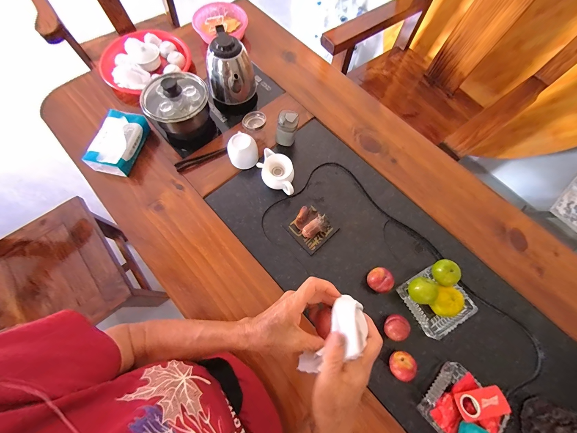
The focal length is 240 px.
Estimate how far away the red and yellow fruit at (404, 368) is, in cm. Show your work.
Edges: (403, 351), (403, 381)
Physical size: about 6.1 cm
Size in pixels = 381 - 351 = 30 px
Distance = focal length * physical size / size in pixels = 240 * 6.1 / 30 = 48.8 cm
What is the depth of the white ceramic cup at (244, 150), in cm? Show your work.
Edges: (242, 132), (242, 170)
Physical size: about 9.7 cm
Size in pixels = 170 - 132 = 38 px
Distance = focal length * physical size / size in pixels = 240 * 9.7 / 38 = 61.3 cm
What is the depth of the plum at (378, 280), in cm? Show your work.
Edges: (366, 280), (394, 280)
Physical size: about 6.4 cm
Size in pixels = 394 - 366 = 28 px
Distance = focal length * physical size / size in pixels = 240 * 6.4 / 28 = 54.9 cm
